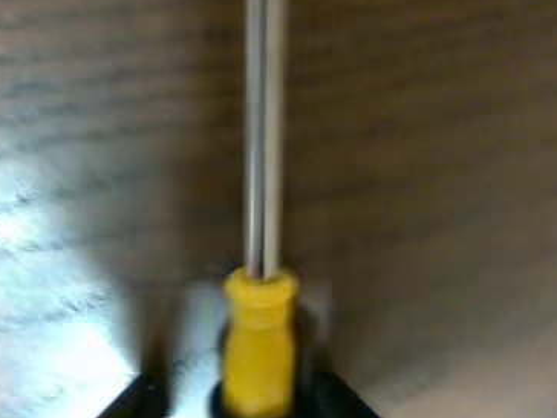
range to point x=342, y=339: 9.0cm
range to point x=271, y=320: 7.8cm
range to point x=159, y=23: 6.8cm
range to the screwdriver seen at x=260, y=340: 7.8cm
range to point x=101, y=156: 7.4cm
